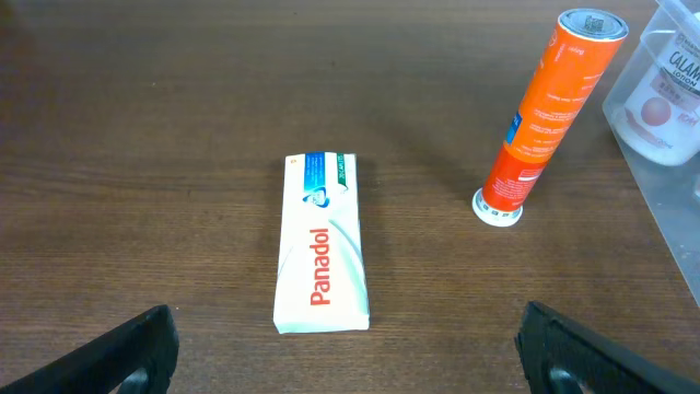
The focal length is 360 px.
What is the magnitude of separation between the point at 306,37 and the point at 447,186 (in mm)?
265

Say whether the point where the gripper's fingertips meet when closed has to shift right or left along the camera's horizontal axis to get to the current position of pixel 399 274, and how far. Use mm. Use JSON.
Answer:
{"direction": "right", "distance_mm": 32}

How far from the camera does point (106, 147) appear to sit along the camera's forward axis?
30.9 cm

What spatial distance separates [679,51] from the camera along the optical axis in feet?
0.782

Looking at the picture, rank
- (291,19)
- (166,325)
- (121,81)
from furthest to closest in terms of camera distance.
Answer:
1. (291,19)
2. (121,81)
3. (166,325)

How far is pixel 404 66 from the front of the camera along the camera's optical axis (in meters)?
0.380

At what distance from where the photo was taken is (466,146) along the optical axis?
0.302 meters

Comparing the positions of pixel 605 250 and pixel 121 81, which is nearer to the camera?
pixel 605 250

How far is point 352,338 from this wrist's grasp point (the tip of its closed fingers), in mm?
120

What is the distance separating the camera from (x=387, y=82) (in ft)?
1.183

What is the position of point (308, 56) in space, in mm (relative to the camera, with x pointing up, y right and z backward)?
(157, -47, -394)

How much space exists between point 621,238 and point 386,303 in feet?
0.564

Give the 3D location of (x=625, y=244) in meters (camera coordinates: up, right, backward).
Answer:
(-0.032, 0.187, -0.241)

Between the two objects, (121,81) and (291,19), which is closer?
(121,81)

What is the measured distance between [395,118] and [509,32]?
0.706 feet

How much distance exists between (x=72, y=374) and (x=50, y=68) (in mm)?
469

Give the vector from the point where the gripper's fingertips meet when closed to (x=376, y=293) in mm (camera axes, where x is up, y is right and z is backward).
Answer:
(-26, 17, -127)

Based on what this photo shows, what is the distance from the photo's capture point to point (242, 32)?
43.2 centimetres

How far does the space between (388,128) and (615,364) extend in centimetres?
27.1

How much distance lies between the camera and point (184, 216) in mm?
261

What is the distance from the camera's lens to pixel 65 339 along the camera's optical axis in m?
0.207

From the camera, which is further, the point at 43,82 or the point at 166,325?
the point at 43,82

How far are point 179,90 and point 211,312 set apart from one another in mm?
247

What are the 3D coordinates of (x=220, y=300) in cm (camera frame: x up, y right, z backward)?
(-6.4, -8.2, -22.1)

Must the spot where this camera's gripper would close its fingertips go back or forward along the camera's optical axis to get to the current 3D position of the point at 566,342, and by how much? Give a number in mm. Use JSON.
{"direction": "back", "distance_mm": 20}

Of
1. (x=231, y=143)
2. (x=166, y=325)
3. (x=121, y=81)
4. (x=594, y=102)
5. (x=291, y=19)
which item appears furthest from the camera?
(x=291, y=19)

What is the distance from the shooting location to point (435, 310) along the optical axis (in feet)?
0.706
